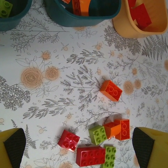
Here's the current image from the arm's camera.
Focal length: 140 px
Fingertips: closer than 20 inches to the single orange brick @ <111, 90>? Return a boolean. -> true
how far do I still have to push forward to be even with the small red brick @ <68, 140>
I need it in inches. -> roughly 4.8 inches
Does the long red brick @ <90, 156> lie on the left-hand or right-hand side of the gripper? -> right
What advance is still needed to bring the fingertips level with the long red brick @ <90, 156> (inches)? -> roughly 4.7 inches
